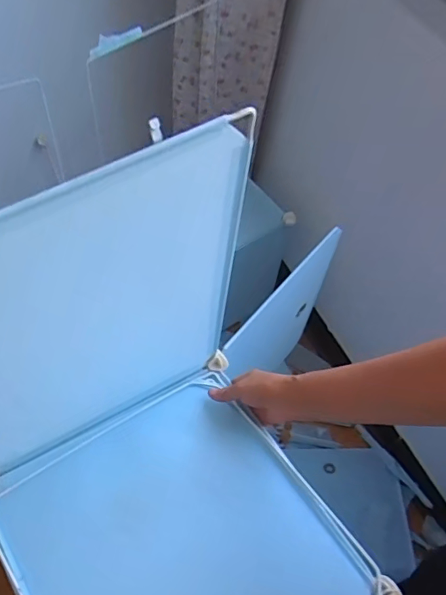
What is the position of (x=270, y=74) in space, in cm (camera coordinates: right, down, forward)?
(9.1, -51.2, 143.1)

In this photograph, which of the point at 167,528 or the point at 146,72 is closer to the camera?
the point at 167,528

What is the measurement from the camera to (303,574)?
523 millimetres

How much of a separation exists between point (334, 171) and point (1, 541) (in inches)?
44.26

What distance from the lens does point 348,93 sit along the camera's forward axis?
119.8cm

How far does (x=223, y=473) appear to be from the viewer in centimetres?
59.3

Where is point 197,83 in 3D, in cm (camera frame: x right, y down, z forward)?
(-9.1, -50.9, 142.7)

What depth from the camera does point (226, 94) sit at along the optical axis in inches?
57.42

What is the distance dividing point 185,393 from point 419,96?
736mm

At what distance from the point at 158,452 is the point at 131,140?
3.711ft

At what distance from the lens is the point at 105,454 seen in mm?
573

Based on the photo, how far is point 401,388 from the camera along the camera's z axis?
0.465 meters

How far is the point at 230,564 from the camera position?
0.534m

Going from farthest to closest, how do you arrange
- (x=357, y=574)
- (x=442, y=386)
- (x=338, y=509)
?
(x=338, y=509) > (x=357, y=574) > (x=442, y=386)

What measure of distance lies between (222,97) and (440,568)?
48.82 inches

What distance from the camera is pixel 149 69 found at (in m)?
1.335

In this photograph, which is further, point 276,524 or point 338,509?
point 338,509

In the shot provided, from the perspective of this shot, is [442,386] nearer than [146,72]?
Yes

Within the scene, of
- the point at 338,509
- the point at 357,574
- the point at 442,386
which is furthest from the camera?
the point at 338,509

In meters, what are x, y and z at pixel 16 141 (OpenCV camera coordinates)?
(-0.652, -0.446, 1.549)

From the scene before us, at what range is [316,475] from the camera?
1.319m

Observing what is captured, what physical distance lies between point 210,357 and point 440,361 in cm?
29.4

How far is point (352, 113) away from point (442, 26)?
0.281m
